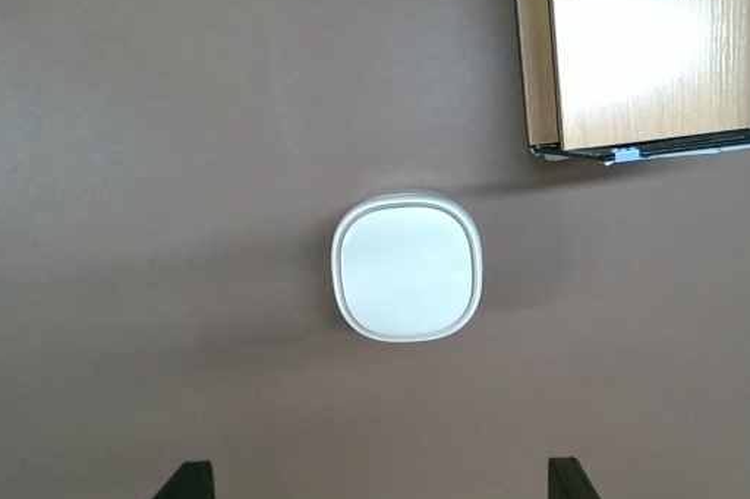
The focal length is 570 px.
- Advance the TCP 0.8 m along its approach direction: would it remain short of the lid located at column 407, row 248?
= no
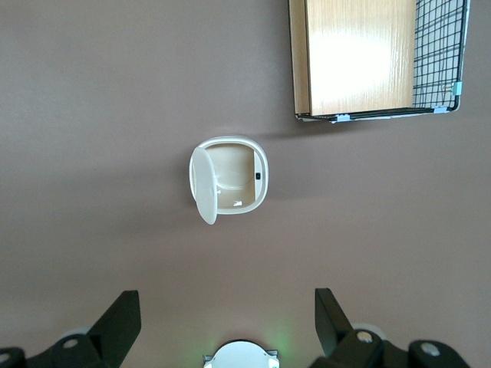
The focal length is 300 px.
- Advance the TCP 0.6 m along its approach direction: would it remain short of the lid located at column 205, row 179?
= no
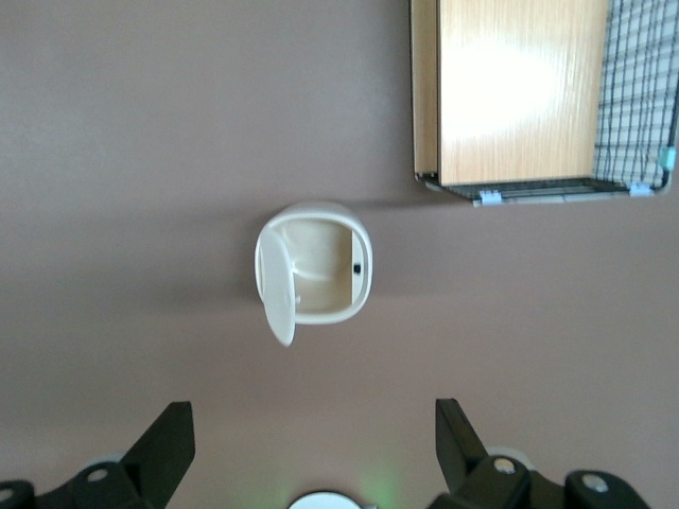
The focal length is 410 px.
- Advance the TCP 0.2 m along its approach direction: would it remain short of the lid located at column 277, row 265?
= yes
